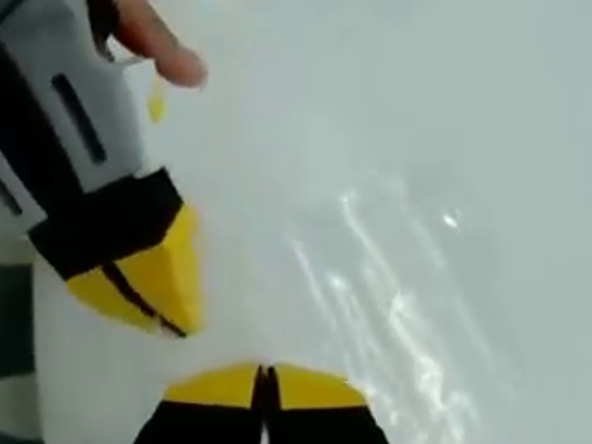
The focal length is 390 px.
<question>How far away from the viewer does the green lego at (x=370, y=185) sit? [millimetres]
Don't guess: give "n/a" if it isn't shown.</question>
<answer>n/a</answer>
<question>In this picture, how far from the camera is the surface at (x=446, y=328)? [millimetres]</question>
<answer>212 millimeters.</answer>
<question>Where in the image do you see a white table, and how far from the camera (in millimetres)? Don't guess: give "n/a" if it isn't shown.</question>
<answer>(x=498, y=50), 367 millimeters</answer>
<question>Depth reading at the surface at (x=8, y=37)? [millimetres]</question>
<answer>75 millimeters.</answer>
